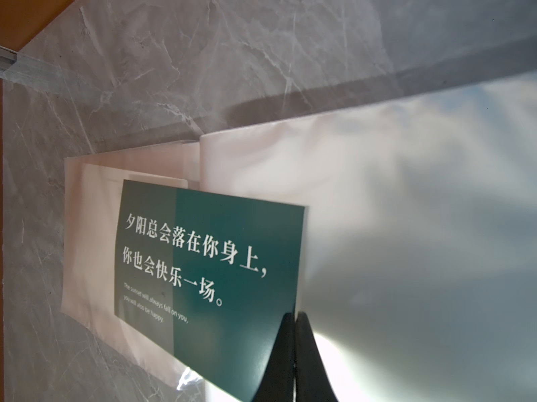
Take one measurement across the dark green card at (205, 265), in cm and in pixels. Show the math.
Physical span ≈ 9.3 cm
Edge pixels: (190, 368), (216, 194)
Apparent span = sqrt((216 - 190)^2 + (368 - 194)^2) = 176 px
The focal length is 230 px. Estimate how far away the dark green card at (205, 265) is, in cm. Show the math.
Distance = focal length * physical span / apparent span = 230 * 9.3 / 176 = 12.2 cm
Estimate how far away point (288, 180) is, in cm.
10.3
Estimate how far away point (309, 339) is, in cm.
7.7
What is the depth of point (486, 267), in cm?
7.4
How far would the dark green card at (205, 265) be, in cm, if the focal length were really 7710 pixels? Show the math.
Distance = focal length * physical span / apparent span = 7710 * 9.3 / 176 = 407.4 cm
